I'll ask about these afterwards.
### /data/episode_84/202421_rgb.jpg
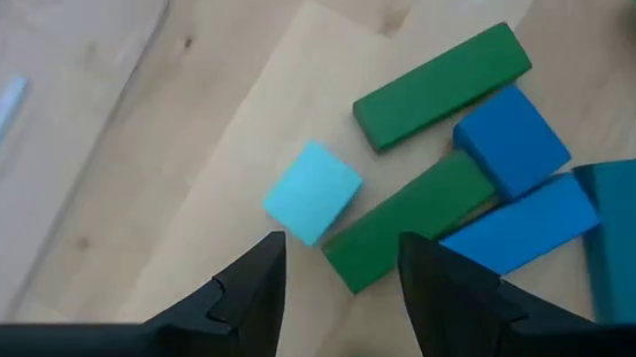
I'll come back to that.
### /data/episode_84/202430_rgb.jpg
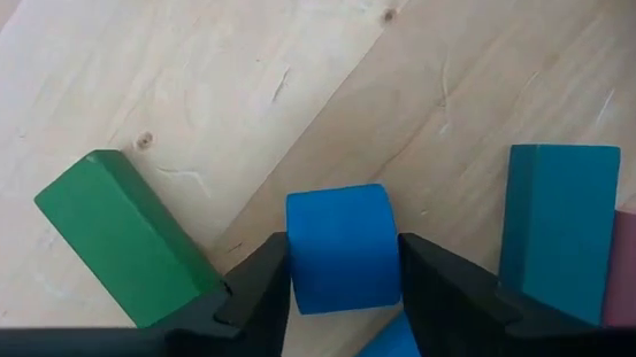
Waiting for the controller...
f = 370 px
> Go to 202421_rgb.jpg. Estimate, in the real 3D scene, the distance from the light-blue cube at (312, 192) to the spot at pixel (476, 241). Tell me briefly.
Estimated: 71mm.
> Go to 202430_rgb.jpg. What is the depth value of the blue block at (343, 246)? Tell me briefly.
99mm or so.
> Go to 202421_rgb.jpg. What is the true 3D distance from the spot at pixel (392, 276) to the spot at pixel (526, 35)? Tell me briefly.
Looks like 128mm.
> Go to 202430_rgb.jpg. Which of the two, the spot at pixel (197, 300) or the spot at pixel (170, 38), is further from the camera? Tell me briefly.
The spot at pixel (170, 38), by depth.
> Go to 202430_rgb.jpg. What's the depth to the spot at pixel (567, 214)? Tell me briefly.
I'd say 107mm.
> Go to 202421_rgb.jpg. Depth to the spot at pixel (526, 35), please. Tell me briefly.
Roughly 177mm.
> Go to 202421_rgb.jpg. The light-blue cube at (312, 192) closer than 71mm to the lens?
no
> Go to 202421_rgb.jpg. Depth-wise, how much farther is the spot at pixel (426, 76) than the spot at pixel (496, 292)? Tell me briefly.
Looks like 95mm.
